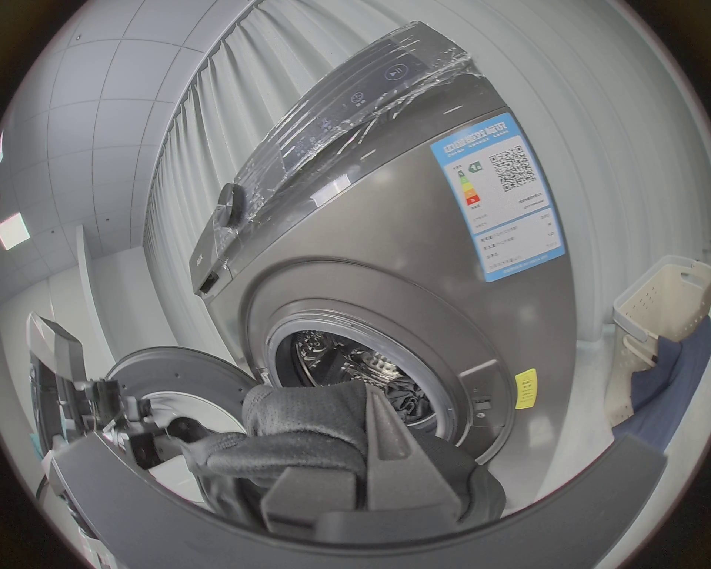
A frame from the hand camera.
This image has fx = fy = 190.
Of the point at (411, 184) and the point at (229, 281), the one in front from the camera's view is the point at (411, 184).
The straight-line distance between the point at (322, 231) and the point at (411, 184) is 8.9 centimetres.
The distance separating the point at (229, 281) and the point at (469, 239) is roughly 32.8 centimetres.
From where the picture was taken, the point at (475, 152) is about 10.3 centimetres away.
